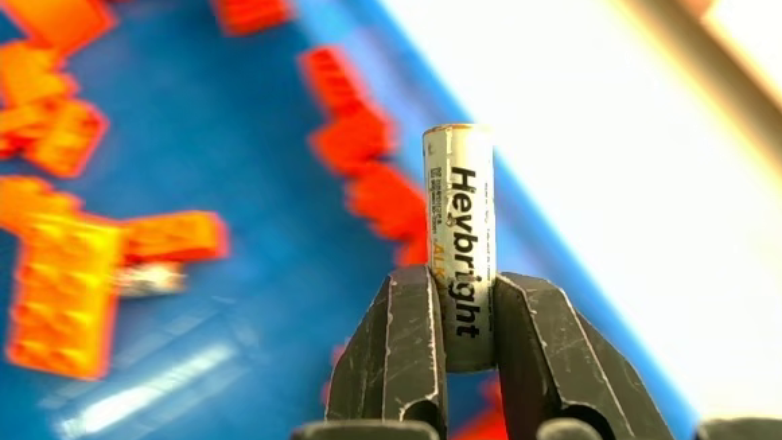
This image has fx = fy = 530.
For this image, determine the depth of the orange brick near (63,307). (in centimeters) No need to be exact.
19 cm.
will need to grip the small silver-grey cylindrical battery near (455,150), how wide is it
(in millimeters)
13 mm.
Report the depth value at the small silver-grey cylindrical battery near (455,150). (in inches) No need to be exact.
4 in.
